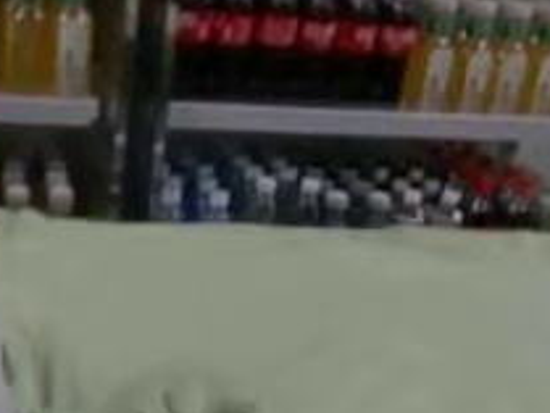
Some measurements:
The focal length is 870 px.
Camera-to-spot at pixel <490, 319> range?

58.2 cm

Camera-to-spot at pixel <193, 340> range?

49.4 cm

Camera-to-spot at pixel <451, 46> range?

153.4 cm

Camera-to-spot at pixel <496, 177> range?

168.4 cm

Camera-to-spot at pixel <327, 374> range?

48.1 cm

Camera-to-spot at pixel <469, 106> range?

158.8 cm

